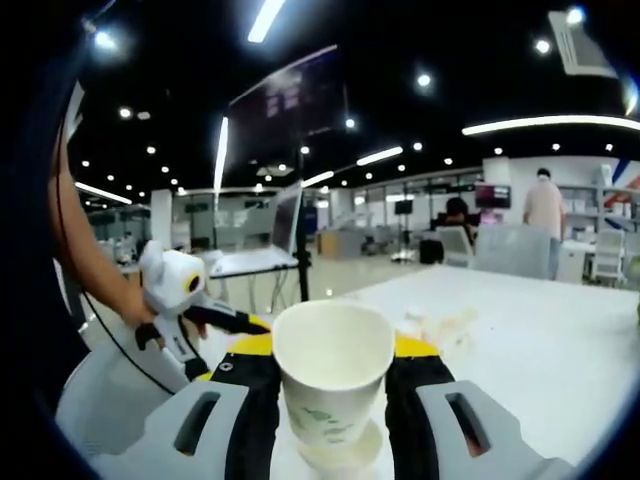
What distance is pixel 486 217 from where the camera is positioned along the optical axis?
2.35 metres

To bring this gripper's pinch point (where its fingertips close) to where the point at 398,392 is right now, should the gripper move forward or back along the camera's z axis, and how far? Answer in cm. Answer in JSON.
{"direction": "back", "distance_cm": 6.7}

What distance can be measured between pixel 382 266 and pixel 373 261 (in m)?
0.59

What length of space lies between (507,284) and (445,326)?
2.119 ft

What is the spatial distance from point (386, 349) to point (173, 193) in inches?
313.04

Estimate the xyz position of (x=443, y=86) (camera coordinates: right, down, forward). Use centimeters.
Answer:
(156.5, -215.8, 200.3)

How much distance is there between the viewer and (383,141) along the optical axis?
4.15 meters

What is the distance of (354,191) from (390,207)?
113.7 centimetres

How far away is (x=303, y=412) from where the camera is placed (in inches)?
3.20

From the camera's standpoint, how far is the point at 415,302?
25.16 inches

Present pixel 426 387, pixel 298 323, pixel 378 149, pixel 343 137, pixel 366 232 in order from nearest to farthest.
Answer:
1. pixel 426 387
2. pixel 298 323
3. pixel 343 137
4. pixel 378 149
5. pixel 366 232

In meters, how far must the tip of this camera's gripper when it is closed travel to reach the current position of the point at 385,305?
0.56

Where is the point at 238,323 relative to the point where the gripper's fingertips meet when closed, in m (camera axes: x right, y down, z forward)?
(-0.142, 0.060, 0.141)

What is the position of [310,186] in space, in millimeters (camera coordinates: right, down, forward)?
(-558, -1644, 5992)

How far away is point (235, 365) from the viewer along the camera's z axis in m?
0.07

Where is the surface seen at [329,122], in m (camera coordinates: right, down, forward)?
(-0.001, -0.346, 0.539)

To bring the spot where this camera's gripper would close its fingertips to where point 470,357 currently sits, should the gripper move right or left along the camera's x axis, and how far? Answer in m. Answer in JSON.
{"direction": "right", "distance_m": 0.268}

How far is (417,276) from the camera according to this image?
0.95 meters

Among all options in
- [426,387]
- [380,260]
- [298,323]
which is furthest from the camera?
[380,260]

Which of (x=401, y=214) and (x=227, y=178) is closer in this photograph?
(x=401, y=214)

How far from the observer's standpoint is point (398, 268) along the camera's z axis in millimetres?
4452

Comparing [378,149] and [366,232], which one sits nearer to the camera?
[378,149]

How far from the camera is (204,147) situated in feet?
12.05

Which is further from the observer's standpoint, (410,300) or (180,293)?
(410,300)

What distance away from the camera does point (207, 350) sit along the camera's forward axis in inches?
14.66

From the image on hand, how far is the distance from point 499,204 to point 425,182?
347.2 centimetres

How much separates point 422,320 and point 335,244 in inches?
208.65
